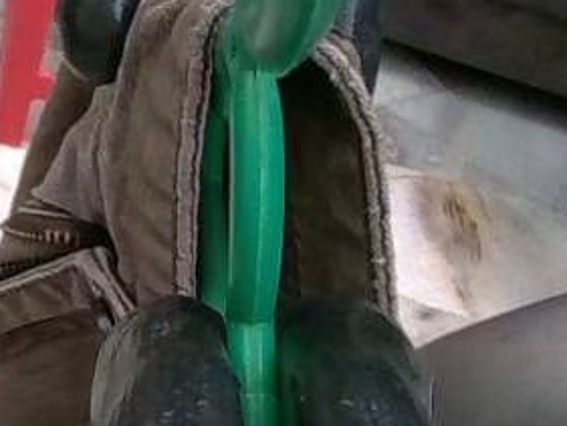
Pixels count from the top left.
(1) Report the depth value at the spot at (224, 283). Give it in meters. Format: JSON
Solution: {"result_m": 0.100}
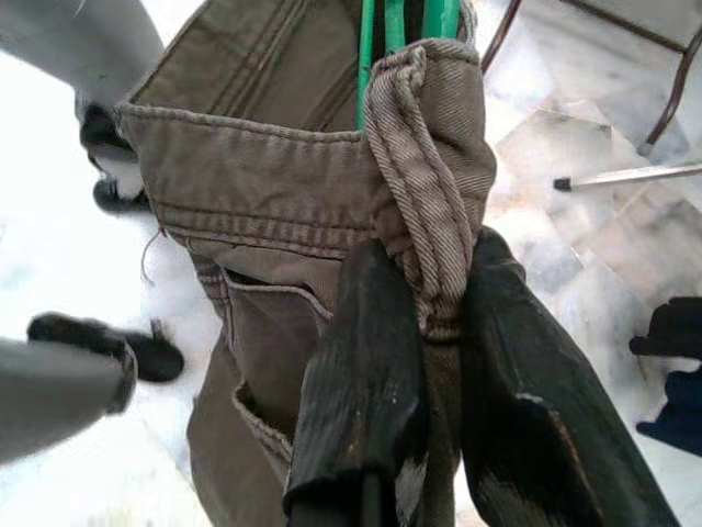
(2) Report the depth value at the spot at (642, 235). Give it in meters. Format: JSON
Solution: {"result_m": 1.000}
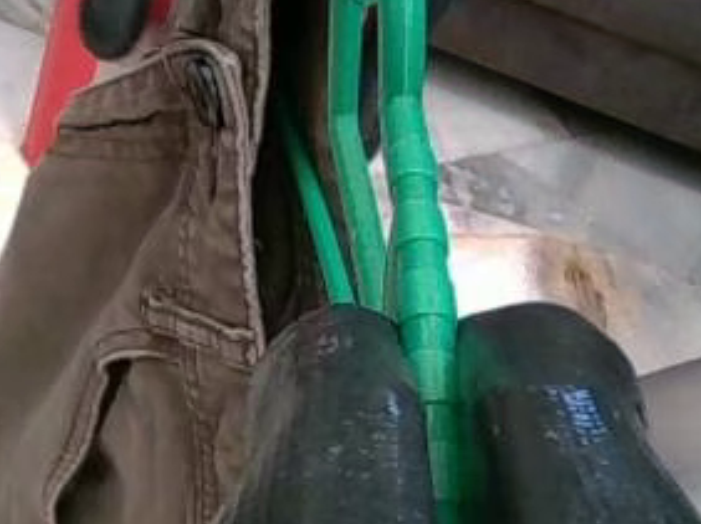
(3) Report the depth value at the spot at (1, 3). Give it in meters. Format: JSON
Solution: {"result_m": 1.310}
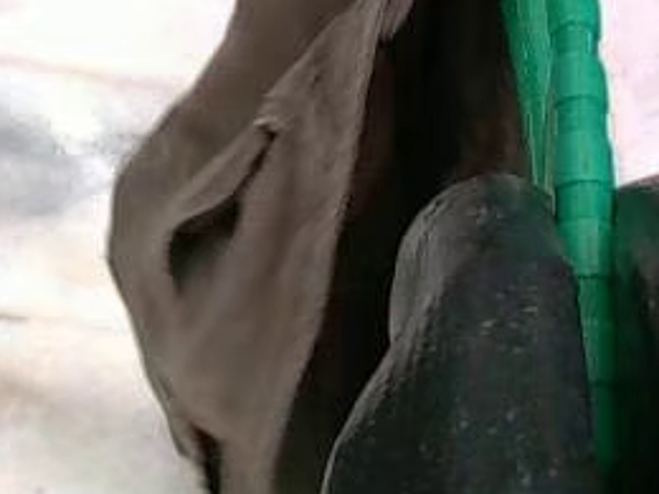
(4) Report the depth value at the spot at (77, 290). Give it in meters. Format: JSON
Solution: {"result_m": 0.817}
